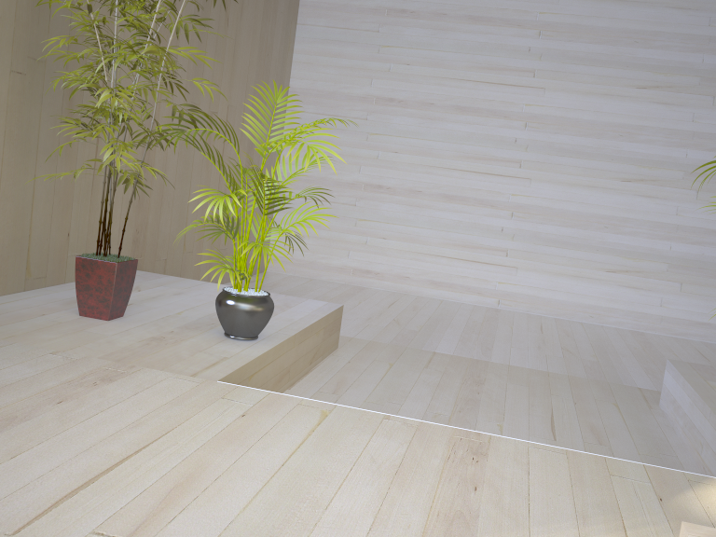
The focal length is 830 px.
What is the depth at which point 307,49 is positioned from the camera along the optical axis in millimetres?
7660

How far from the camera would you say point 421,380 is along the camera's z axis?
14.5 feet

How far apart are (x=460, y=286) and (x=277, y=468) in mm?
5549

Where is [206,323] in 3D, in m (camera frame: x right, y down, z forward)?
(-0.71, 0.26, 3.83)

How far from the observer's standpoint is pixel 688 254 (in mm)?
7160

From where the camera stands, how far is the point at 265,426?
8.11 ft

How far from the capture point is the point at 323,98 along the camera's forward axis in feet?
25.2

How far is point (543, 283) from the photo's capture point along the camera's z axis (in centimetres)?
742

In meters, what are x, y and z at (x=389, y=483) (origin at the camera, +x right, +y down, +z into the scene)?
(0.08, 0.56, 2.16)

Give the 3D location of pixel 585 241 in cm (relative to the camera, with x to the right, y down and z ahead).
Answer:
(201, -24, 732)

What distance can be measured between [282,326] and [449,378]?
107cm

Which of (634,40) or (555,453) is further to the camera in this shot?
(634,40)

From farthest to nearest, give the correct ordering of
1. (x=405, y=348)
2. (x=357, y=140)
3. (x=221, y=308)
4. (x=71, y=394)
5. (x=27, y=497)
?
1. (x=357, y=140)
2. (x=405, y=348)
3. (x=221, y=308)
4. (x=71, y=394)
5. (x=27, y=497)

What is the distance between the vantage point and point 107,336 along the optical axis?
10.9 feet

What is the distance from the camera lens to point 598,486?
2361mm

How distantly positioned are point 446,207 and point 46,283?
4.16 metres

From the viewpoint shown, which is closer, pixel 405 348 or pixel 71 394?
pixel 71 394

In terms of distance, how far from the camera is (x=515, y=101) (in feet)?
24.1

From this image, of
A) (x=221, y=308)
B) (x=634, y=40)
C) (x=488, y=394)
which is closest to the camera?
(x=221, y=308)

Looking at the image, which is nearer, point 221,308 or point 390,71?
point 221,308

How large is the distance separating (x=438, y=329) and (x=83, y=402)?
384 cm

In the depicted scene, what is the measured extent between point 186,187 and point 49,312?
2.28 meters

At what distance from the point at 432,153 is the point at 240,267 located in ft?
13.8
